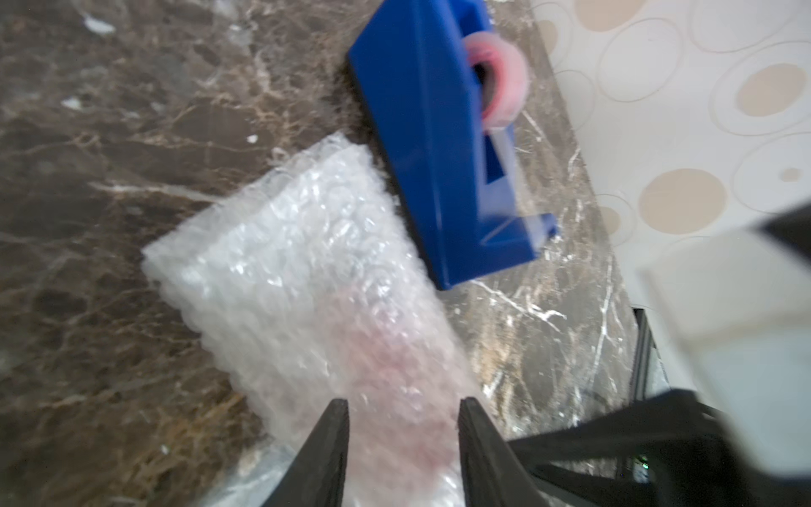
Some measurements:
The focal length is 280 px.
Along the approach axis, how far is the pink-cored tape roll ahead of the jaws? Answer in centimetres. 10.1
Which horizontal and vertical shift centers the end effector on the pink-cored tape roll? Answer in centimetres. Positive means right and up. [4.7, 10.4]
